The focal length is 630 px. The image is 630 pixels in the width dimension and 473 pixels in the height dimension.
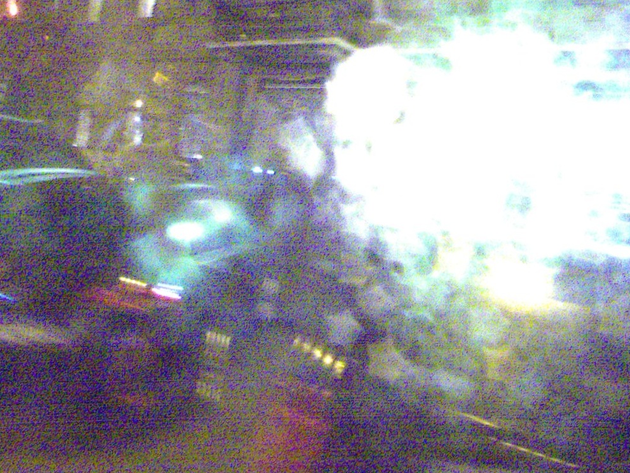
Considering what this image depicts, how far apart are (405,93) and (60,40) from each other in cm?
1241

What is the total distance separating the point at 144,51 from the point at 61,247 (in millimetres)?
15735

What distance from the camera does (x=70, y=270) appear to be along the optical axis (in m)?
3.39

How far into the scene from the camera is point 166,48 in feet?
57.5

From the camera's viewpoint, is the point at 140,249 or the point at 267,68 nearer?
the point at 140,249

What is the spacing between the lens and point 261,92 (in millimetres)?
15201

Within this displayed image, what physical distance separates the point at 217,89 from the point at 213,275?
1275 centimetres

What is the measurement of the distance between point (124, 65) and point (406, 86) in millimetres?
9336

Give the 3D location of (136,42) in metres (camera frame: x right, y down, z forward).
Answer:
(-5.01, -5.27, 18.36)

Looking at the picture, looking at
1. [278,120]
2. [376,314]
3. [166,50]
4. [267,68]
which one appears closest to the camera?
[376,314]

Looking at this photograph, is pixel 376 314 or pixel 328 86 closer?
pixel 376 314

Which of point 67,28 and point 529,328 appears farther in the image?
point 67,28

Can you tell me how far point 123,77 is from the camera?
1860cm

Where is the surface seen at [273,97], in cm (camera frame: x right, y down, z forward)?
(-100, -329, 1554)

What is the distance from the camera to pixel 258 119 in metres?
15.3

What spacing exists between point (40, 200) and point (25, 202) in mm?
126

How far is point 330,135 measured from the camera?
547 inches

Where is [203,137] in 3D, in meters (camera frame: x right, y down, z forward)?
(-2.82, -2.41, 16.37)

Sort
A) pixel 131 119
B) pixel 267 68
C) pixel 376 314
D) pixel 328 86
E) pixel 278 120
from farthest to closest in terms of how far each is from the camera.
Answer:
pixel 131 119 > pixel 278 120 > pixel 267 68 > pixel 328 86 > pixel 376 314

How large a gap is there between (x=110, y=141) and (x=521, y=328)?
1734 centimetres

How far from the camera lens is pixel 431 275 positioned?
1.87 meters

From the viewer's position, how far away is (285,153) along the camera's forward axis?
1474 centimetres

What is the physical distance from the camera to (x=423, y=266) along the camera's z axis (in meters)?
1.94
